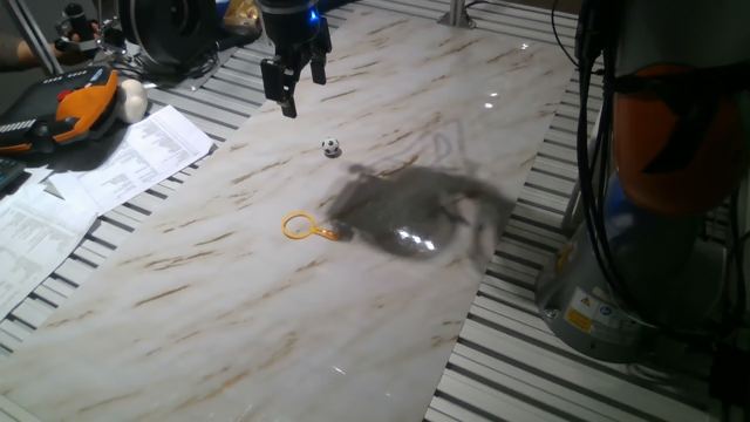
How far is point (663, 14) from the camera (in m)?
0.460
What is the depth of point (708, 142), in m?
0.474
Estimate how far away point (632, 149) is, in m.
0.511
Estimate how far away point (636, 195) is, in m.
0.529
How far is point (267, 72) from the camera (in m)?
0.736
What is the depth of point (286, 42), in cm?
72.9
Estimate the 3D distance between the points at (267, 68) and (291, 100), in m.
0.066
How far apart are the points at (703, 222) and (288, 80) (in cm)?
54.2
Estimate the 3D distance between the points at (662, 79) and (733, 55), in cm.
5.4
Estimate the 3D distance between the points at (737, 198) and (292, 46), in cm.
55.8
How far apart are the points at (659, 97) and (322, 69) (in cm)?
50.7
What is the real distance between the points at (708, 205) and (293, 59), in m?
0.538
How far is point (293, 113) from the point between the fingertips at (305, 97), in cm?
5.0
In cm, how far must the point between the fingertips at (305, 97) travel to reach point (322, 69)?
5.2
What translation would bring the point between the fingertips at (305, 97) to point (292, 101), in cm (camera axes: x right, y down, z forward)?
-1.2, 1.6, -5.2
